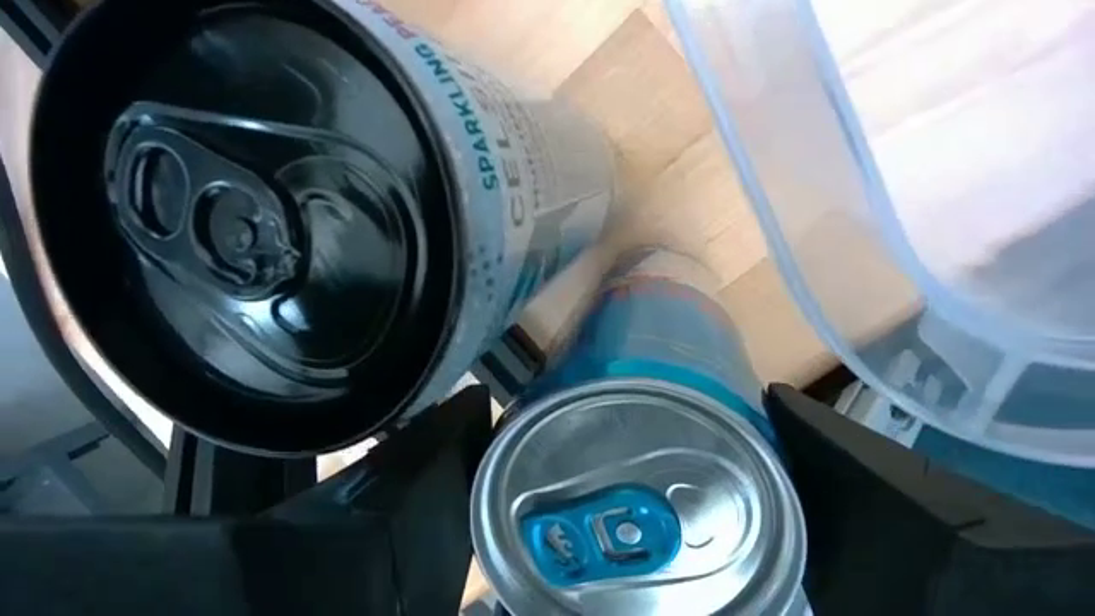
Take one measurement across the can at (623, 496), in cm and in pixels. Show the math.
Physical span ≈ 4.4 cm
Opposite edges: (472, 498), (794, 495)
Apparent span = √((794 - 472)² + (498 - 495)²) = 322 px
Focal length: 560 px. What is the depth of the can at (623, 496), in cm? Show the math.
Distance = focal length · physical span / apparent span = 560 · 4.4 / 322 = 7.7 cm
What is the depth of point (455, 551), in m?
0.081
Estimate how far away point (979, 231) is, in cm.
18.8
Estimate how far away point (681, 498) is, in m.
0.076
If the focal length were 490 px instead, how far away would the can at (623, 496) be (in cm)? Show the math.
Distance = focal length · physical span / apparent span = 490 · 4.4 / 322 = 6.7 cm
